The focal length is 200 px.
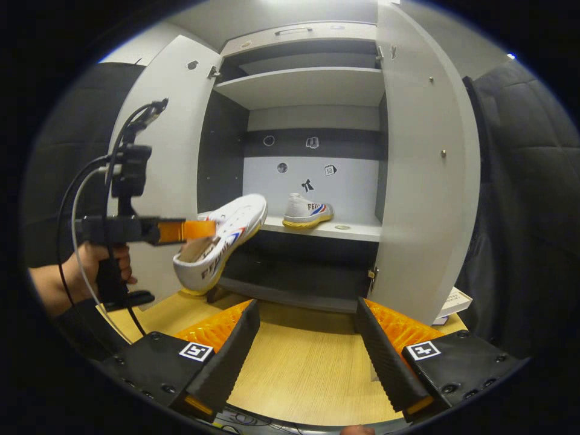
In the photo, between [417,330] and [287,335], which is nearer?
[417,330]

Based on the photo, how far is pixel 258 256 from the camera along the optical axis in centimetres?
66.4

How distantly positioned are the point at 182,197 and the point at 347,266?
54.5 cm

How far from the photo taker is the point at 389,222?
0.30 metres

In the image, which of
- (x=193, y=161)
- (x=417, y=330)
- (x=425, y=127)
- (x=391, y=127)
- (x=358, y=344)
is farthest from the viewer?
(x=193, y=161)

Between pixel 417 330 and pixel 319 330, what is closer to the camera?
pixel 417 330

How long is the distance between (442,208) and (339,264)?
52.6 cm

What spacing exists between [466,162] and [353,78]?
1.529 ft

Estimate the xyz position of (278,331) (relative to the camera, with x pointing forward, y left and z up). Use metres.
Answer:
(0.422, 0.037, -0.333)

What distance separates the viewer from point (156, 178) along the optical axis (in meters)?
0.35

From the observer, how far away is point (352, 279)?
1.662ft

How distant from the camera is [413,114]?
0.17m

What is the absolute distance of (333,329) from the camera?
42.6 cm

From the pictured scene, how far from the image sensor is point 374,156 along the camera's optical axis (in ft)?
1.87

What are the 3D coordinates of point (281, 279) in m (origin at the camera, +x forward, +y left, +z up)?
(0.510, 0.027, -0.193)

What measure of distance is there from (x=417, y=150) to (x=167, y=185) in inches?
18.75

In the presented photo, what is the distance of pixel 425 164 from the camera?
0.16m

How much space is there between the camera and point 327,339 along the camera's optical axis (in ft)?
1.28

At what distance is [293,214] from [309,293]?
23.0 cm

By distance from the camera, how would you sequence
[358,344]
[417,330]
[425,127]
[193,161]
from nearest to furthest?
[417,330] < [425,127] < [358,344] < [193,161]

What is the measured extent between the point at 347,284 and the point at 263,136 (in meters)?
0.63

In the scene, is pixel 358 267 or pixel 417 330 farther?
pixel 358 267

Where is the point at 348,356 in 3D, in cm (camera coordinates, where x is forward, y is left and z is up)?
(32.1, -12.4, -36.3)
